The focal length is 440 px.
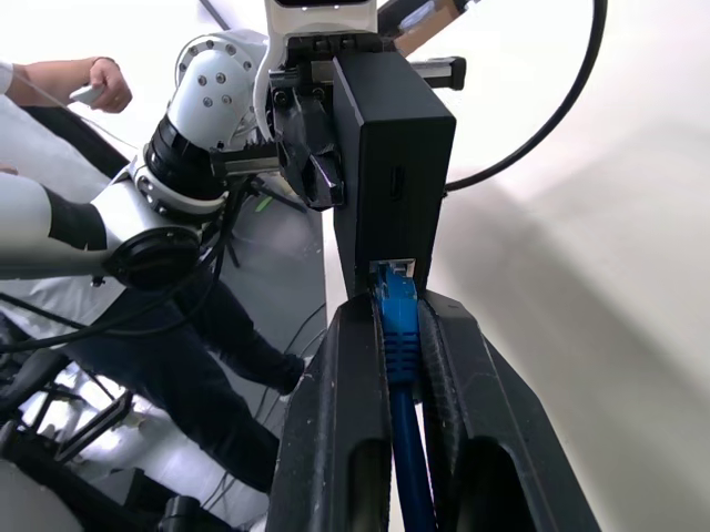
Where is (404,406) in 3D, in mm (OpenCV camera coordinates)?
(10, 25, 77)

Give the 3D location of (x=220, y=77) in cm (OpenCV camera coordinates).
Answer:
(-7.4, -10.8, 24.9)

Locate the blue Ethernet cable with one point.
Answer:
(399,334)

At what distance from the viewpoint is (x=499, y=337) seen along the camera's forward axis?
24.4 cm

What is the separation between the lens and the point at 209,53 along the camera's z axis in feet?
0.803

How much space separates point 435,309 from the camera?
0.266 ft

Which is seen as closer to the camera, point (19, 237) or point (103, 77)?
point (19, 237)

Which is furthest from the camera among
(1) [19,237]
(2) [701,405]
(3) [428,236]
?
(1) [19,237]

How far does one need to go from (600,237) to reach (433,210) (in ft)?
0.659

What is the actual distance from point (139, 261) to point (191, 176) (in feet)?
0.222

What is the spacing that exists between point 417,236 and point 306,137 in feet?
0.148

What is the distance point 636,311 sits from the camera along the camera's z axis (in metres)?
0.210

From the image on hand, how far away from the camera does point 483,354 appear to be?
0.228 feet

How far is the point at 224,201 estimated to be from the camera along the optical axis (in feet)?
1.020

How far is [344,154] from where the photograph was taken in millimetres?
106

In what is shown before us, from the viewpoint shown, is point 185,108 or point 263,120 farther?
point 185,108

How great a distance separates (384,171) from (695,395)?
0.558 feet

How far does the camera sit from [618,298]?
8.66 inches
